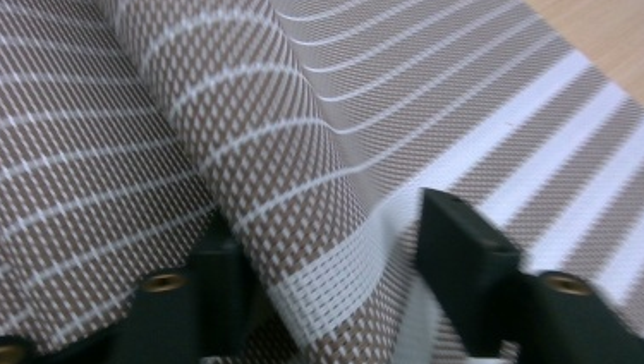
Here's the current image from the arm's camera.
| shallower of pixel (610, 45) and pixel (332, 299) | Pixel (332, 299) |
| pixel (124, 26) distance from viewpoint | 73 mm |
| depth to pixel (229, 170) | 68 mm |
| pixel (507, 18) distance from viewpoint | 199 mm |
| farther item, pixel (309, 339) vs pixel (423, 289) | Pixel (423, 289) |
